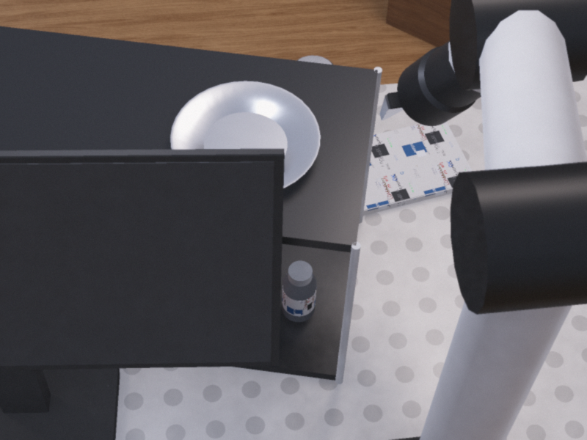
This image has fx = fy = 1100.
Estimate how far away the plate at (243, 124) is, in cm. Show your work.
Actual size ≈ 15.8 cm
Endpoints: (185, 104), (317, 149)
Apparent size = sqrt((317 - 185)^2 + (149 - 104)^2) = 139 px
Depth = focal length * actual size / apparent size = 1100 * 15.8 / 139 = 125.0 cm
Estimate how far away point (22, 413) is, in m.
1.34
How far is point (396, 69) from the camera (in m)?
2.81
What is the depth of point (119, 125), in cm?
122.4
